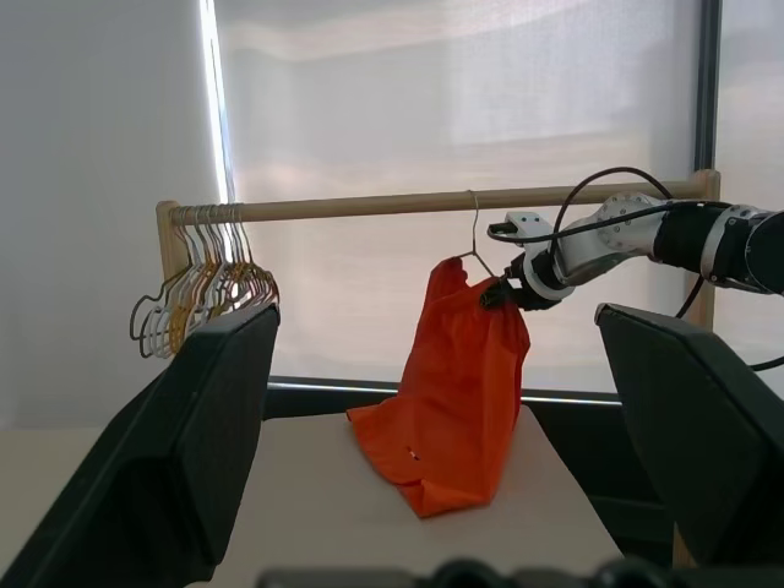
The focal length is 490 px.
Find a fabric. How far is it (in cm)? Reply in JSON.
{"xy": [436, 440], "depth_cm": 60.5}
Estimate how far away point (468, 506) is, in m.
0.480
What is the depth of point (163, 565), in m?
0.065
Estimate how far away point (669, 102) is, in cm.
83.3
